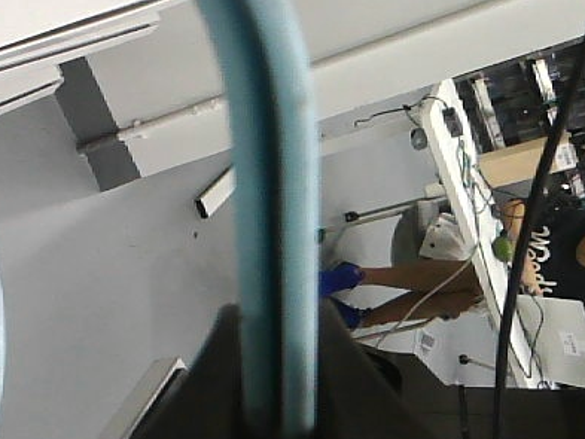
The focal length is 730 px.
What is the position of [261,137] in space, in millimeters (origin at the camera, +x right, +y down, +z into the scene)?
(-4, -9, 83)

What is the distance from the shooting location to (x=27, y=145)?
141.4cm

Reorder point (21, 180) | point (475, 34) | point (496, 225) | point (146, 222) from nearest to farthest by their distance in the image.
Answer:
point (475, 34)
point (21, 180)
point (146, 222)
point (496, 225)

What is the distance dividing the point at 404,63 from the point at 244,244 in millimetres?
1245

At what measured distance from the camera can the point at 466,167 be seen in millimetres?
1841

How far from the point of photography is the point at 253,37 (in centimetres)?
7.8

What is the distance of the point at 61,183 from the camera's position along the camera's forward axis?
1.488 meters

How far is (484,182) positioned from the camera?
6.544 ft

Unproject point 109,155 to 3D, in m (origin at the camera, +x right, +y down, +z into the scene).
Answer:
(-0.386, -0.135, 1.533)

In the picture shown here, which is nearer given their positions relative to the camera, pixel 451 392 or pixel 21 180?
pixel 451 392

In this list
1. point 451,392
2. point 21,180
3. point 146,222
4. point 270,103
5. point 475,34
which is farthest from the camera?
point 146,222

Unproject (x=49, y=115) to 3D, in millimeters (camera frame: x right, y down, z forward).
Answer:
(-499, -214, 1487)

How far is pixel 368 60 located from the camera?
1.293 metres

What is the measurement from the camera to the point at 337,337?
100mm

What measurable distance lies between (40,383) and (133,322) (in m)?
0.301

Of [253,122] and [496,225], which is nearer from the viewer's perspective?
[253,122]

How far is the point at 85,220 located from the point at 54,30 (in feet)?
3.337

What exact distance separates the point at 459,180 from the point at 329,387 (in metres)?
1.673

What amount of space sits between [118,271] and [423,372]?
1223 millimetres

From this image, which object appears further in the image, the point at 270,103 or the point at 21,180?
the point at 21,180

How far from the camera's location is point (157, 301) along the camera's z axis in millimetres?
1713

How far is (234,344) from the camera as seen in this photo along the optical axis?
3.91 inches

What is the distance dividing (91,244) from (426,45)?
0.795 metres
